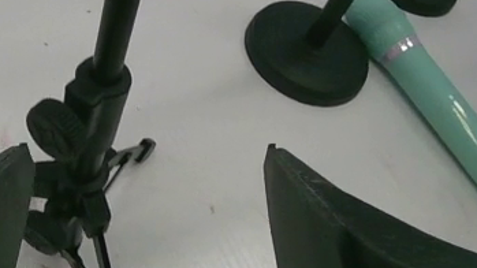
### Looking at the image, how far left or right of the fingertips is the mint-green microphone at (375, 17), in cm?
right: 18.4 cm

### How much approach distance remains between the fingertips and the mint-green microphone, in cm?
26.7 cm

